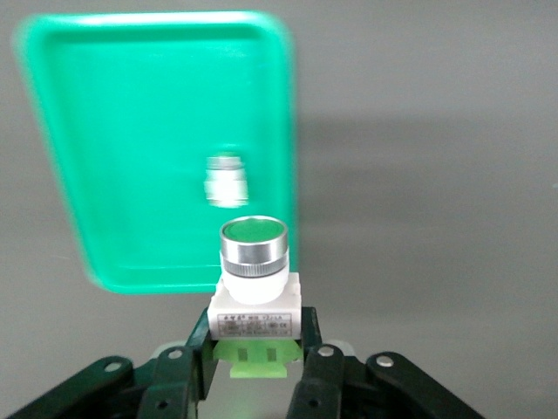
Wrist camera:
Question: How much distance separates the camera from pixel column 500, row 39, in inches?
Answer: 14.2in

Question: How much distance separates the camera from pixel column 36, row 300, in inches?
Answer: 19.4in

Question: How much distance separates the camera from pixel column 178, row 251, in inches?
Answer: 18.3in

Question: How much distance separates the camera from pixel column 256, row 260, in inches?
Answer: 5.5in

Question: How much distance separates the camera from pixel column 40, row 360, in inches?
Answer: 21.4in

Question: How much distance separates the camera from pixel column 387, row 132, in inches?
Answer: 15.7in

